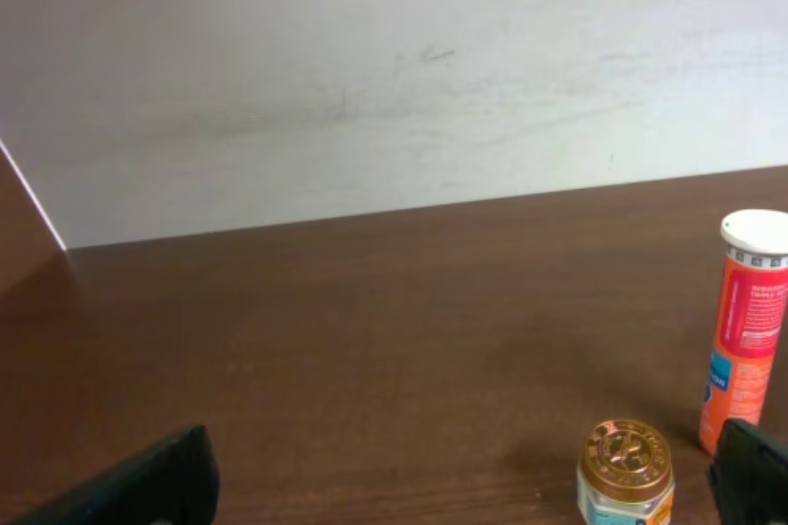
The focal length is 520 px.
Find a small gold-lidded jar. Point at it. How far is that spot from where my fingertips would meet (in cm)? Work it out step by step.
Where the fingertips would meet: at (465, 450), depth ~ 9.5 cm
Small gold-lidded jar: at (623, 465), depth ~ 22.2 cm
Ahead = object depth - fingertip depth = 22.2 - 9.5 = 12.7 cm
Right of the fingertips ~ 6.7 cm
Down from the fingertips ~ 5.2 cm
Total distance = sqrt(ahead**2 + right**2 + down**2) = sqrt(12.7**2 + 6.7**2 + 5.2**2) = 15.3 cm
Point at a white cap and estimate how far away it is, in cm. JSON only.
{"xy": [761, 232], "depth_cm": 21.9}
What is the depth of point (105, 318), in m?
0.504
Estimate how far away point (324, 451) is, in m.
0.320
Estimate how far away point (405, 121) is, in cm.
59.6
